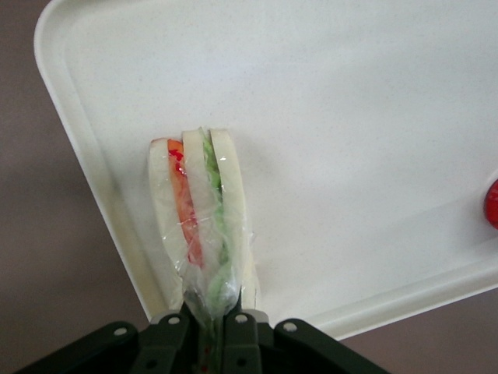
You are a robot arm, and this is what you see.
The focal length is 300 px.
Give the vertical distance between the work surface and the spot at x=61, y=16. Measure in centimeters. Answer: 0.0 centimeters
